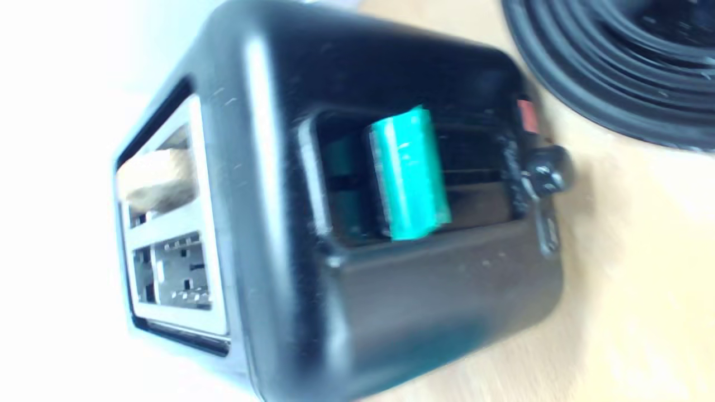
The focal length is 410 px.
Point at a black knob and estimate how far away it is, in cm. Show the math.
Position in the image: (549, 166)
Opposite edges: (527, 176), (572, 163)
Apparent size = √((572 - 527)² + (176 - 163)²) = 47 px
Physical size ≈ 3.2 cm
Depth = focal length × physical size / apparent size = 410 × 3.2 / 47 = 27.9 cm
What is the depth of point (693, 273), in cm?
27.4
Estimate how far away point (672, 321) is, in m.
0.285
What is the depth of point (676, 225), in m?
0.281
